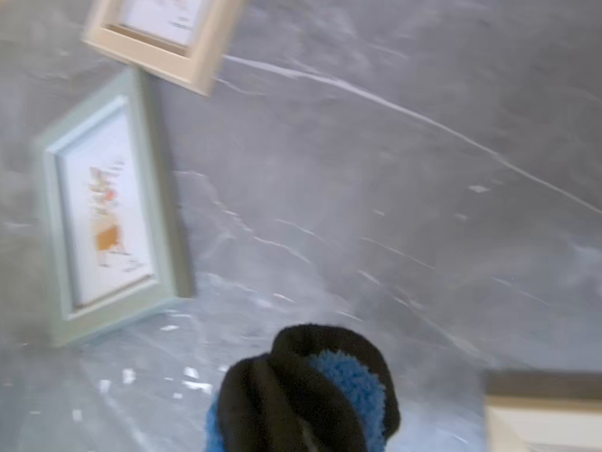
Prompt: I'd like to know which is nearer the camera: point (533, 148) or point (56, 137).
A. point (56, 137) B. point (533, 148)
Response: B.

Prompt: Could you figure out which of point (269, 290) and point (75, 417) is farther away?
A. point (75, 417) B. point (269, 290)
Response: A.

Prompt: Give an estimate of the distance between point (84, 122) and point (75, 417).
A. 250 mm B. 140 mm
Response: A.

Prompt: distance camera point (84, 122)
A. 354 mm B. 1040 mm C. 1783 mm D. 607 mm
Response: A.

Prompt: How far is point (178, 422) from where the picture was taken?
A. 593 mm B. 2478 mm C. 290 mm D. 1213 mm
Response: C.

